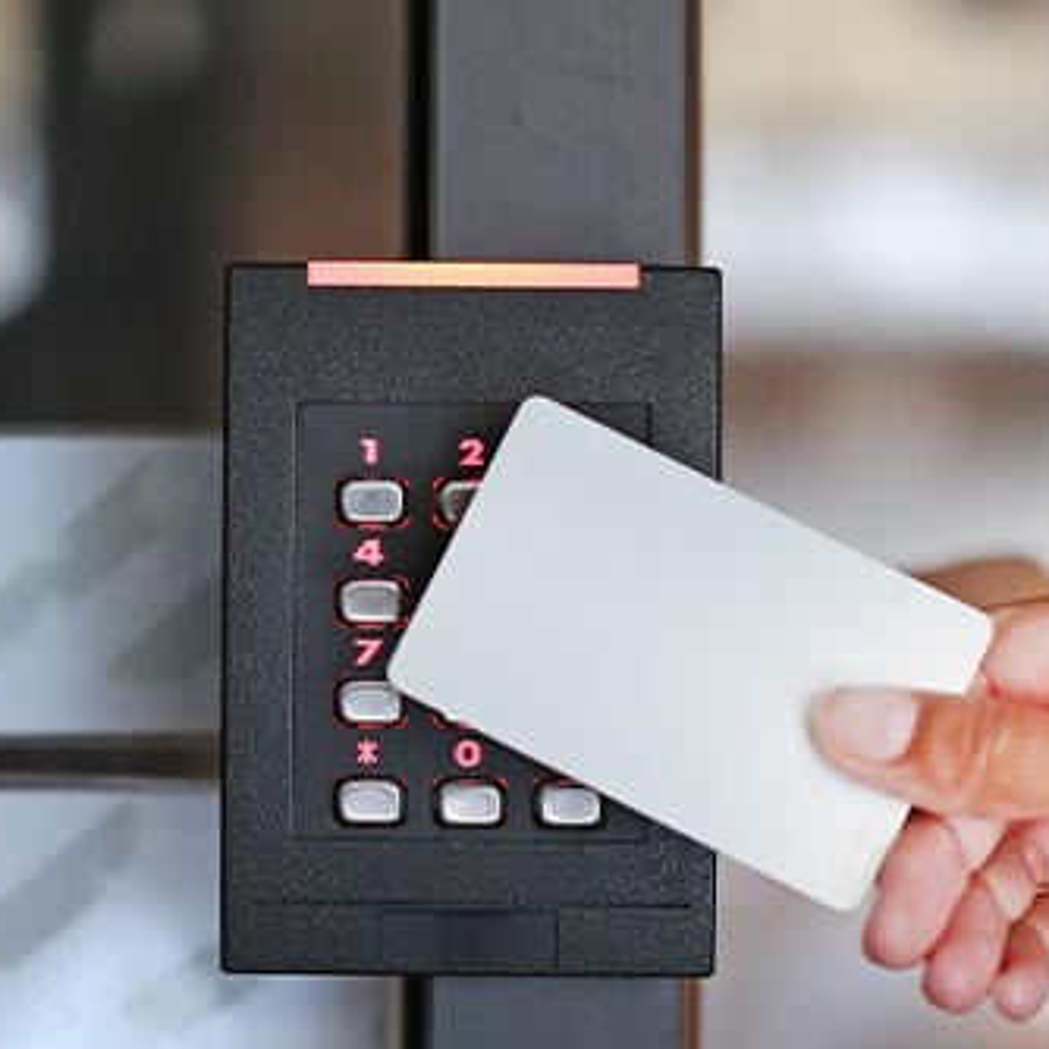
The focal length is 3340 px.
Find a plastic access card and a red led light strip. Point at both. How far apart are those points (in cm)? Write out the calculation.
Plastic access card: at (673, 645), depth ≈ 55.1 cm
Red led light strip: at (472, 274), depth ≈ 57.7 cm
Offset across the image ≈ 7.3 cm
Depth offset = 57.7 − 55.1 = 2.6 cm
Distance = √(offset across the image² + depth offset²) = √(7.3² + 2.6²) = 7.7 cm
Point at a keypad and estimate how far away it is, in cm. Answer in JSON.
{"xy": [362, 620], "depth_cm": 57.2}
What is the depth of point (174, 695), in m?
0.82
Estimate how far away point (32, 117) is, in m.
0.82
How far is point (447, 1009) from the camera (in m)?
0.62
